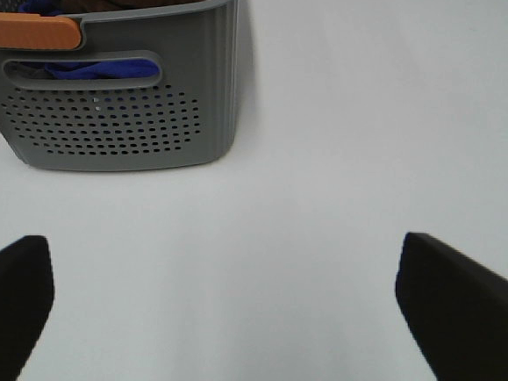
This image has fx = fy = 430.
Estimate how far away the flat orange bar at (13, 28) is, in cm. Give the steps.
Actual size ~ 2.6 cm
Opposite edges: (12, 49), (14, 13)
Apparent size = sqrt((14 - 12)**2 + (49 - 13)**2) = 36 px
Distance = focal length * actual size / apparent size = 430 * 2.6 / 36 = 31.1 cm
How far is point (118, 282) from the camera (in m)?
0.373
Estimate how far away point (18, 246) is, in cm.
10.7
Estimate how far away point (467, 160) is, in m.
0.451
